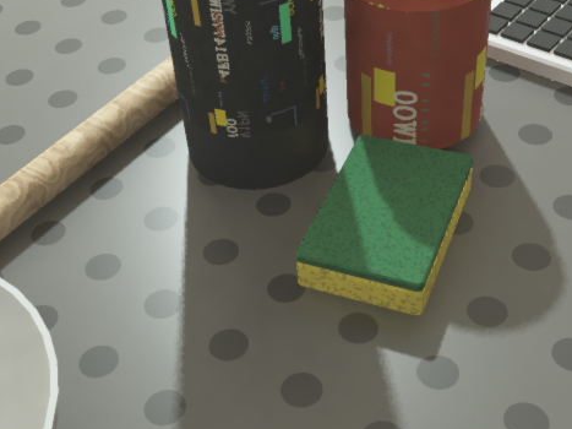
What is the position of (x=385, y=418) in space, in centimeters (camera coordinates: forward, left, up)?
(43.8, -4.5, -9.3)

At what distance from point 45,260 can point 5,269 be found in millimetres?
23

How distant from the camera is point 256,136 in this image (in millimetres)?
530

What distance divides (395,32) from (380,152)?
69mm

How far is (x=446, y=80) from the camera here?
530mm

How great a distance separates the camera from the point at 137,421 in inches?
17.54

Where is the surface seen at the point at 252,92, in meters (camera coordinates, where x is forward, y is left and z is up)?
(0.508, 0.018, 0.066)

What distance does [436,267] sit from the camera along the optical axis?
1.608 feet

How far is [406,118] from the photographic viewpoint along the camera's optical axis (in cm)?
54.7

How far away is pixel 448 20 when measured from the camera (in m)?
0.502

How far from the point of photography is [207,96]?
517 millimetres

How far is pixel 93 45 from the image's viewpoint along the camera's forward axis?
0.682 meters

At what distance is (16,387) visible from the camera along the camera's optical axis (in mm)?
428

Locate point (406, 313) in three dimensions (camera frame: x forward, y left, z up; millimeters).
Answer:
(482, -61, -50)
